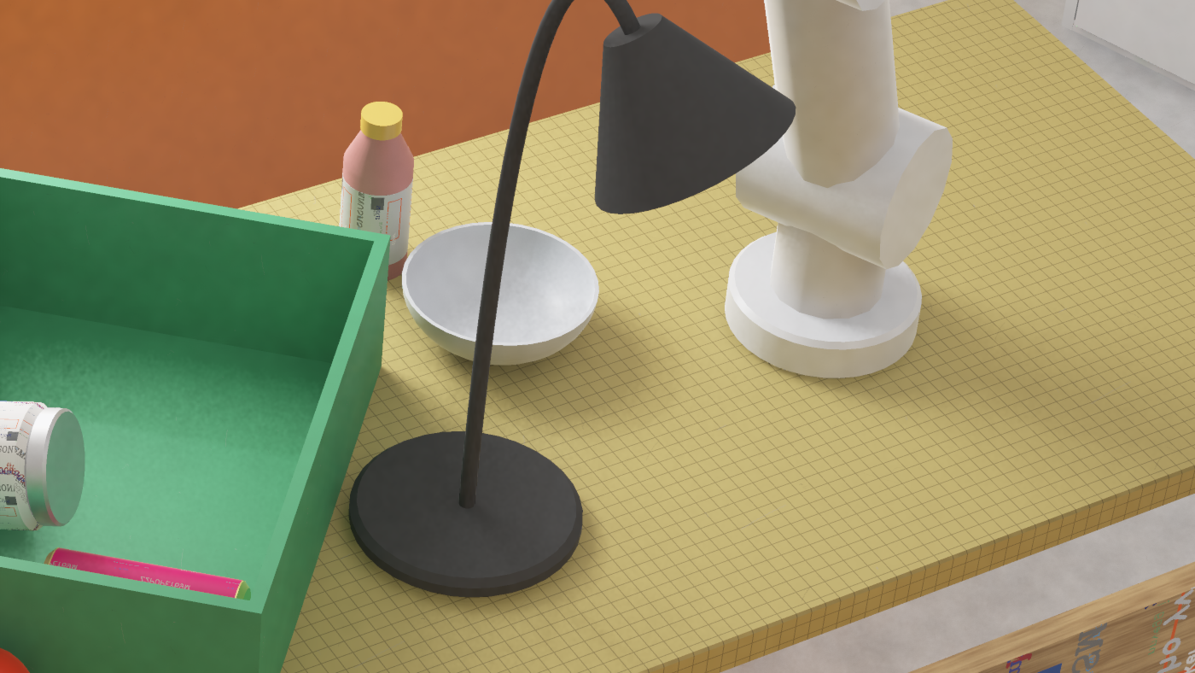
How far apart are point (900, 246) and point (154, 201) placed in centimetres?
53.5

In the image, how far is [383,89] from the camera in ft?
11.121

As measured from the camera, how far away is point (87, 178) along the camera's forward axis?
10.712ft

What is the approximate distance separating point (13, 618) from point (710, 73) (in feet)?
1.853

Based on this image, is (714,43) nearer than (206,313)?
No

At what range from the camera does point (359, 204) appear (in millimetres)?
2902

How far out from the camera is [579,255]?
2917mm

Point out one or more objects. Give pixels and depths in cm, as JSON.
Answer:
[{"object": "jar", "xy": [39, 465], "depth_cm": 257.3}]

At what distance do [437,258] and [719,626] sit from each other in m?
0.402

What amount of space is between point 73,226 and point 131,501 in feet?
0.722

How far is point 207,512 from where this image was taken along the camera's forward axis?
2.728 metres

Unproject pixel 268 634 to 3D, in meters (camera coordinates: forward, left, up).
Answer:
(2.532, 0.210, -0.190)

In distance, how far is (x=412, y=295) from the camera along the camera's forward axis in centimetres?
289.5

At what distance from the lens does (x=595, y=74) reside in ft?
11.553

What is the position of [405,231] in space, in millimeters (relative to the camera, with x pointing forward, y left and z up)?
(2932, 142, 77)

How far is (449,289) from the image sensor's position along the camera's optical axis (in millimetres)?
2930

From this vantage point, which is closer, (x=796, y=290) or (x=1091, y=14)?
(x=796, y=290)

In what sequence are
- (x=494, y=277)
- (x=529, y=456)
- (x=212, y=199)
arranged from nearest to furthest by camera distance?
(x=494, y=277) < (x=529, y=456) < (x=212, y=199)
